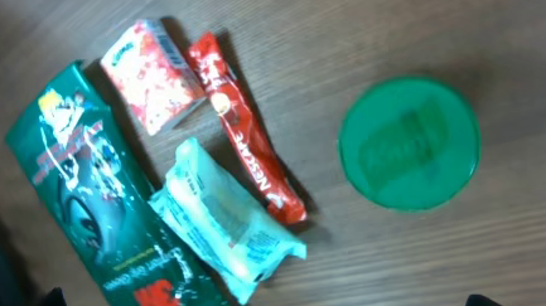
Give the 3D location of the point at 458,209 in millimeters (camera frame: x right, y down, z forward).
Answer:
(125, 38, 276)

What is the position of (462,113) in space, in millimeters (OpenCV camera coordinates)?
(85, -17, 185)

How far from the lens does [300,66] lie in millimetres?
294

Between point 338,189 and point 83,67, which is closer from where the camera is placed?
point 338,189

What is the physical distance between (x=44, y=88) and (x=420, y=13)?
31.3 cm

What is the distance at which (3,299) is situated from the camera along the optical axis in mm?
442

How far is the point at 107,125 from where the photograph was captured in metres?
0.347

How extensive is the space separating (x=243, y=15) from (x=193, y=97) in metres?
0.070

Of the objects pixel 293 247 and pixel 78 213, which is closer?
pixel 293 247

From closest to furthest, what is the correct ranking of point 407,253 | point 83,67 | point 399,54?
point 399,54 < point 407,253 < point 83,67

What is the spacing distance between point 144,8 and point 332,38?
0.156 metres

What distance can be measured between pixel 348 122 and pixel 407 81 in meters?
0.034

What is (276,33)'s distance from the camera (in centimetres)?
29.4

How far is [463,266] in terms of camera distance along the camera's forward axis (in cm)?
28.3

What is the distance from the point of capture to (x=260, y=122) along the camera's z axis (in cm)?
31.4

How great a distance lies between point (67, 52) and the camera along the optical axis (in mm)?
366

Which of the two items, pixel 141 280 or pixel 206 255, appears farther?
pixel 141 280

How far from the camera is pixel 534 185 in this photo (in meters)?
0.257

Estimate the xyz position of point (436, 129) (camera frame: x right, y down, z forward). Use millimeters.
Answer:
(75, -11, 190)

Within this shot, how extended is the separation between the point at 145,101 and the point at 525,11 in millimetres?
258

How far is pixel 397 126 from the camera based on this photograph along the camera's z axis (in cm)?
19.6

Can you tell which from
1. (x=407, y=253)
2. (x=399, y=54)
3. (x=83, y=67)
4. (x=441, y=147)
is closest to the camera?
(x=441, y=147)

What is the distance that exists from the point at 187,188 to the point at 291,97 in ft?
0.343
